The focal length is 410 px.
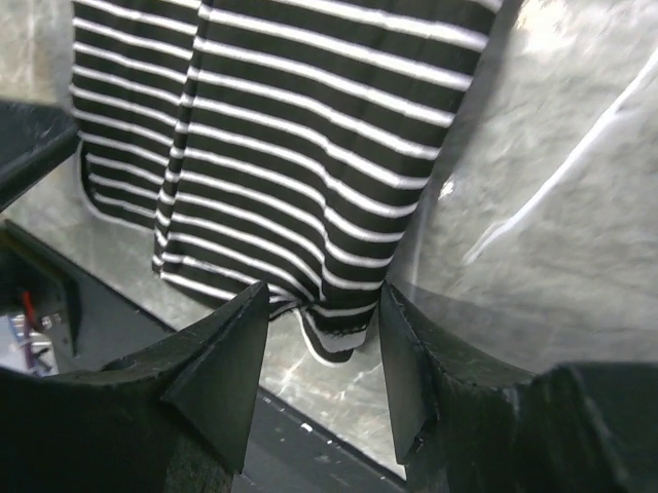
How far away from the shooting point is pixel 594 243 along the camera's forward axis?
0.110 metres

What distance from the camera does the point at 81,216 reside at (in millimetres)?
269

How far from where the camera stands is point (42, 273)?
0.306 metres

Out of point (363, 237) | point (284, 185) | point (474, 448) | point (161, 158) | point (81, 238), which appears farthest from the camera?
point (81, 238)

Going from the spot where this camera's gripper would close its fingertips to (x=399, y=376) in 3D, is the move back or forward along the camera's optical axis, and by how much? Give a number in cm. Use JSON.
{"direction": "back", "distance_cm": 5.1}

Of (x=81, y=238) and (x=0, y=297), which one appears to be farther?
(x=0, y=297)

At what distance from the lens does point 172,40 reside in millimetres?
165

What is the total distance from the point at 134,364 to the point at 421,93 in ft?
0.302

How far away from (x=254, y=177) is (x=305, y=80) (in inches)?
1.61

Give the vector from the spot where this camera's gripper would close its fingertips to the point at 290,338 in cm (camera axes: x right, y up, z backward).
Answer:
(-1.6, -2.5, -3.8)

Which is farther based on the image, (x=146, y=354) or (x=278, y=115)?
(x=278, y=115)

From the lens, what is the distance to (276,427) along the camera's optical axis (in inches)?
8.22

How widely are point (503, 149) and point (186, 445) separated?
108mm

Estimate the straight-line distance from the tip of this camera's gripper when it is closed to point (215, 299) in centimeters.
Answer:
5.9

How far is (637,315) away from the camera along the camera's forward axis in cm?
10.9

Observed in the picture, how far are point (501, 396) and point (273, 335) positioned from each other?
16.0cm

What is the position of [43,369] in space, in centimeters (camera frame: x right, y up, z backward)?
(-28.0, -11.9, -38.1)

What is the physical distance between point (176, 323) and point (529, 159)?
20.7 cm

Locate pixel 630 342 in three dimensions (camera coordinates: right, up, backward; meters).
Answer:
(0.082, -0.027, -0.111)

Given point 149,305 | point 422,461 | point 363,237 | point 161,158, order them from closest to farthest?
1. point 422,461
2. point 363,237
3. point 161,158
4. point 149,305

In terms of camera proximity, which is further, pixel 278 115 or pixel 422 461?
pixel 278 115

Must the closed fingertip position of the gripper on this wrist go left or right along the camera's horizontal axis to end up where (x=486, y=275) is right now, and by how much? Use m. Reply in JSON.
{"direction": "right", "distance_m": 0.053}

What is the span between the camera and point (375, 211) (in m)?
0.121

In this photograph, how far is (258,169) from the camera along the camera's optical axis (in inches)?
5.82

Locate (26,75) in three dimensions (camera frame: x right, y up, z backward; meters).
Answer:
(-0.202, 0.110, -0.260)

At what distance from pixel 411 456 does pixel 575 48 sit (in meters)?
0.105

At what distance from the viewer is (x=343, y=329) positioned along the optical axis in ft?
0.488
